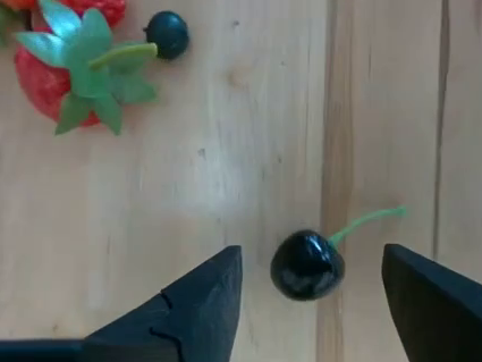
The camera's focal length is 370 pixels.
Is a small leftward camera yaw a good way to centre the strawberry @ (69, 69)?
Yes
Of the dark cherry @ (306, 264) and the small dark berry @ (167, 33), how many sit further left in the photo than the small dark berry @ (167, 33): none or one?
None
To help a person at the camera spot the strawberry @ (69, 69), should I tell them it's left or right of the small dark berry @ (167, 33)?
Left
